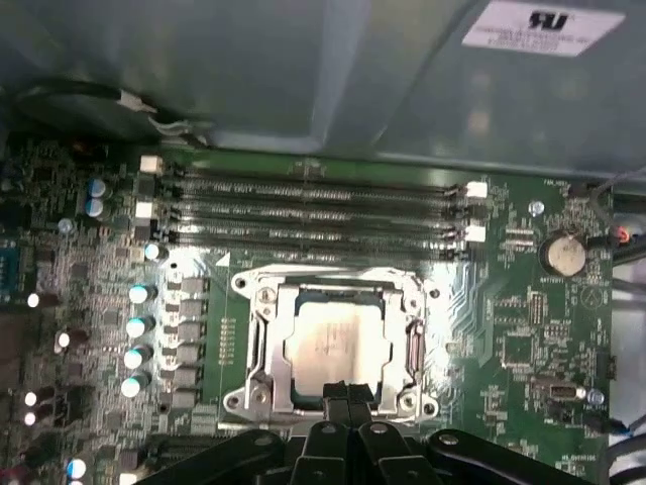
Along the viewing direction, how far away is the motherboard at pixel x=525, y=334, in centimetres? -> roughly 20.4 cm
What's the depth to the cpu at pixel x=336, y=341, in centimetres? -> roughly 18.7 cm
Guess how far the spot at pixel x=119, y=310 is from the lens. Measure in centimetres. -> roughly 18.8 cm
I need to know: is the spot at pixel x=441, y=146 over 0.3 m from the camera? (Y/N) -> N
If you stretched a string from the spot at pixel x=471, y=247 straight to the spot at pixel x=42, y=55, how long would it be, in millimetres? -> roughly 179 mm
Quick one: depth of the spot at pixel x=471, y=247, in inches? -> roughly 7.3 in
